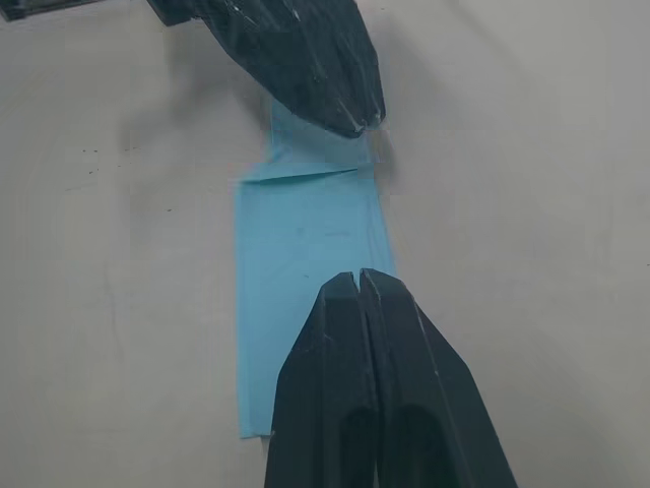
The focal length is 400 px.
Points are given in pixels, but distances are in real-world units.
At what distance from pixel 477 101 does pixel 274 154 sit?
76 mm

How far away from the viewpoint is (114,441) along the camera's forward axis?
0.097 metres

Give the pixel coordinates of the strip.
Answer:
(306,295)

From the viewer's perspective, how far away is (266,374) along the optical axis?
99 mm

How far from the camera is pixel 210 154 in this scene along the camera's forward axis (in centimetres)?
13.7

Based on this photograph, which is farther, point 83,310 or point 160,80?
point 160,80

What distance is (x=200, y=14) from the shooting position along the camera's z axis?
110 mm

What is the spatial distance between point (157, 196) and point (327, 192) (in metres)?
0.057

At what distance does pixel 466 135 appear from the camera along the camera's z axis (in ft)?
0.439

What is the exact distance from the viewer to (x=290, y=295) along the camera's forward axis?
10.9 cm

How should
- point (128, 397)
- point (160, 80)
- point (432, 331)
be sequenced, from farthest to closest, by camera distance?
point (160, 80) > point (128, 397) > point (432, 331)

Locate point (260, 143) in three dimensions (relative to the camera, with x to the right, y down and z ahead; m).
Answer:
(-0.022, -0.033, 0.136)

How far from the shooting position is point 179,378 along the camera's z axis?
0.103 meters

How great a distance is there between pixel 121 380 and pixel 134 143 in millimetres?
83

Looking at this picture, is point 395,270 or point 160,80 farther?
point 160,80

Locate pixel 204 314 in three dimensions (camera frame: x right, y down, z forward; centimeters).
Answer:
(-3.3, 2.0, 11.0)

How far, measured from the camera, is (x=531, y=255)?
113 millimetres

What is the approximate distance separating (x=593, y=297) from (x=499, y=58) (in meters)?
0.098
